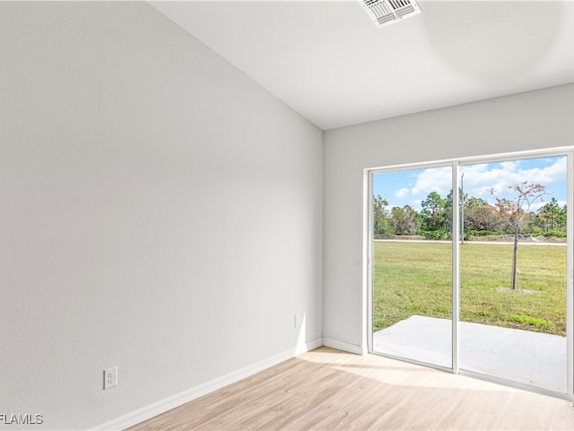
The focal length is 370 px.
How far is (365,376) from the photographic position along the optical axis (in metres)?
3.31

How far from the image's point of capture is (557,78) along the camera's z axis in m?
2.72

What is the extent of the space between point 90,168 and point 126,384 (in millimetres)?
1453

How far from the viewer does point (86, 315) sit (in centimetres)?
233

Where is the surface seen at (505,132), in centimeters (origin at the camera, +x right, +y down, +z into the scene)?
(183, -69, 305)

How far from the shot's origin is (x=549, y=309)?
296cm

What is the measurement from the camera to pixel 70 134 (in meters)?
2.29

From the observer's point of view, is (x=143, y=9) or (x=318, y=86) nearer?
(x=143, y=9)

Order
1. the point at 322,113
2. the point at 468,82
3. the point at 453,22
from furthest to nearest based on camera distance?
the point at 322,113 > the point at 468,82 > the point at 453,22

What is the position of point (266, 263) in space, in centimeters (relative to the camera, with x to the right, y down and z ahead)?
(-19, 47, 357)

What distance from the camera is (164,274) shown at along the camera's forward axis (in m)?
2.75

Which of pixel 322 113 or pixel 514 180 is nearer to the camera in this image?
pixel 514 180

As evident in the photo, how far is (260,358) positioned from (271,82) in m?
2.59

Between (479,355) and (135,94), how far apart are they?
3.55 meters

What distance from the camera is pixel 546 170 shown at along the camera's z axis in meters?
2.99

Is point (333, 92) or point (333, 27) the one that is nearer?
point (333, 27)

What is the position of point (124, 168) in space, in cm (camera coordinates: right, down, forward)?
(-111, -32, 255)

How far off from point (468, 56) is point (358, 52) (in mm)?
785

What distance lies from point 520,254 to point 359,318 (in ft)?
5.41

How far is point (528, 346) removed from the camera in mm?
3037

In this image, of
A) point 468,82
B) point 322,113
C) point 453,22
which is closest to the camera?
point 453,22

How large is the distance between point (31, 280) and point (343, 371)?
8.57ft

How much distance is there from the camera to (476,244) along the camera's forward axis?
3323 mm
